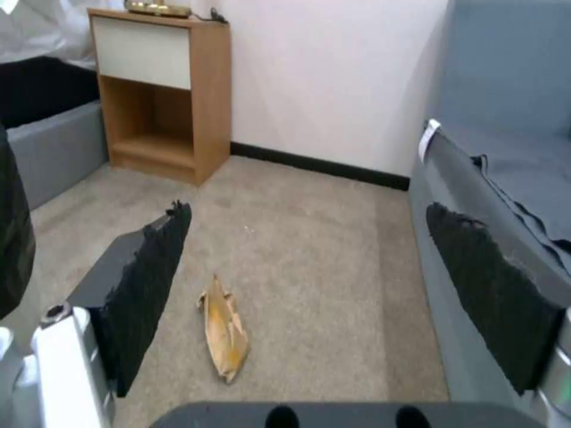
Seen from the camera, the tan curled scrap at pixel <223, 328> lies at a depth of 0.585 m.
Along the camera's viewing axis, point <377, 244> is 0.935 m out.
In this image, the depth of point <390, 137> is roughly 1.205 m.
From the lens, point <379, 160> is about 1.248 m away.
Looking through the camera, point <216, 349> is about 0.563 m away.
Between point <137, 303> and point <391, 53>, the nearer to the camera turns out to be point <137, 303>.
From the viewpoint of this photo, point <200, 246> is 0.849 m away.
